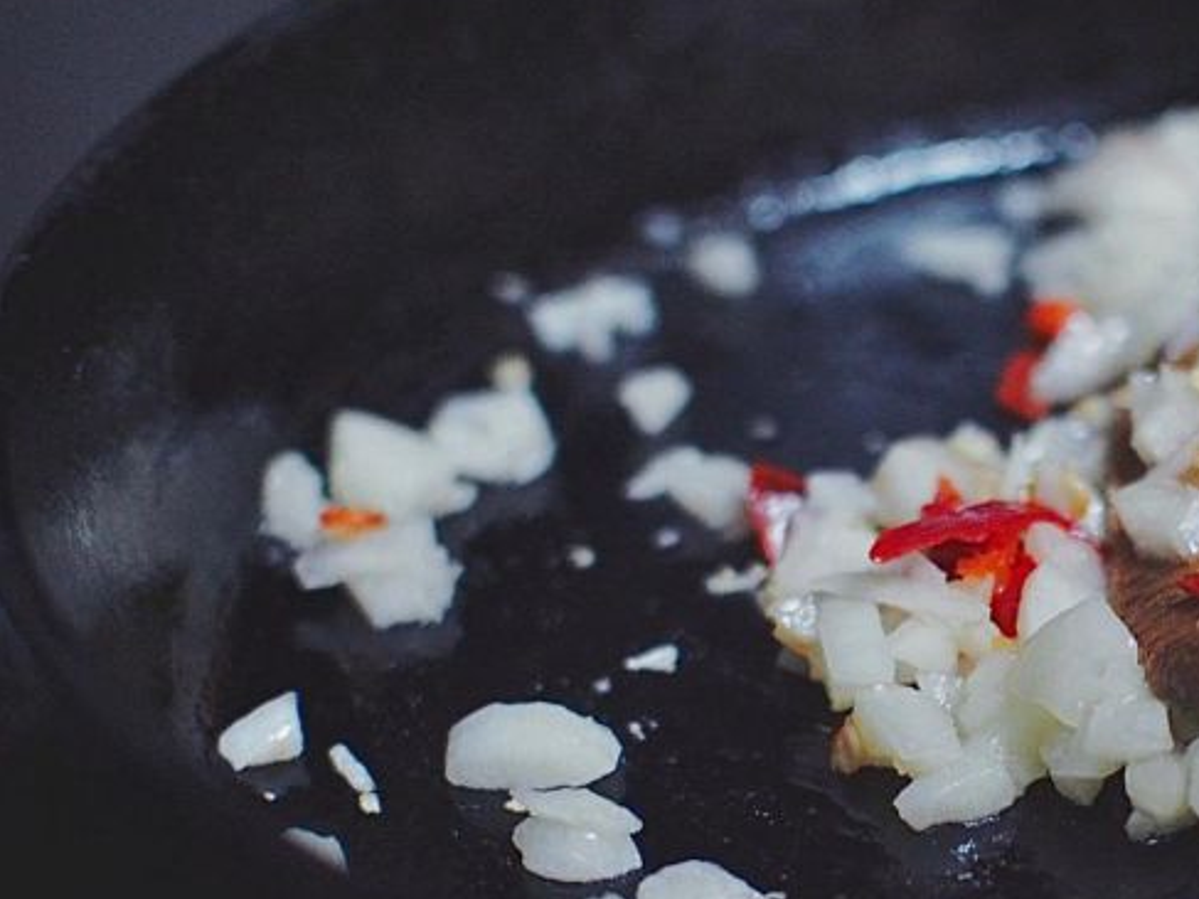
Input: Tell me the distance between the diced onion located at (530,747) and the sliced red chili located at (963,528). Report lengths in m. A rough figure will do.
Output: 0.04
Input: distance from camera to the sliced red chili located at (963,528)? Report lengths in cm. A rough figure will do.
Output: 34
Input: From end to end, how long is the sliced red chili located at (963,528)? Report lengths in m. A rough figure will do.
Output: 0.02
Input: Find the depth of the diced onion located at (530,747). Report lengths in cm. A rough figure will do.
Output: 33
